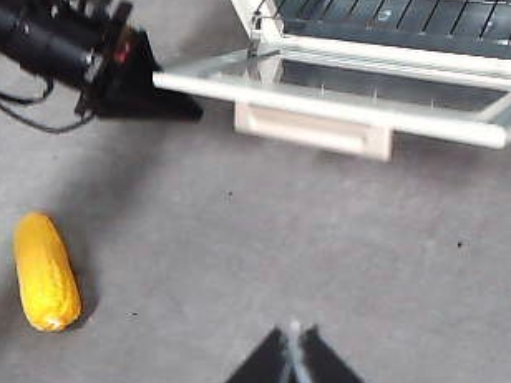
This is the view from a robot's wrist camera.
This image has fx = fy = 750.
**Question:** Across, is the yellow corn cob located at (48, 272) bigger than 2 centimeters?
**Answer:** yes

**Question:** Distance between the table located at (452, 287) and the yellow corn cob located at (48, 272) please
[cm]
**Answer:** 33.9

